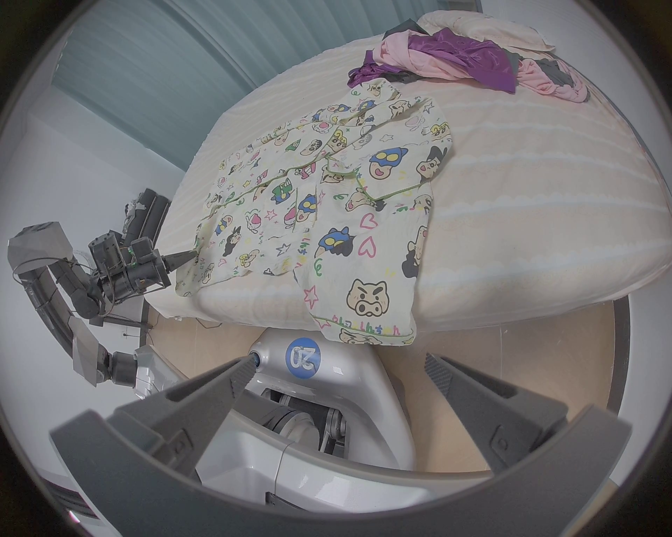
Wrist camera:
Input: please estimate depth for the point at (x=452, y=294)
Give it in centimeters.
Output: 16.9 centimeters from the camera.
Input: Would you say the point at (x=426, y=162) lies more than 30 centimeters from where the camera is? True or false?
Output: false
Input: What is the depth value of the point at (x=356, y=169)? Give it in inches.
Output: Its depth is about 9.1 inches.
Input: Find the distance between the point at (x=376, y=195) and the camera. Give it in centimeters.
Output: It's 22.3 centimeters away.
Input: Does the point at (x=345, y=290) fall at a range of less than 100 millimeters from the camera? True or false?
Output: false
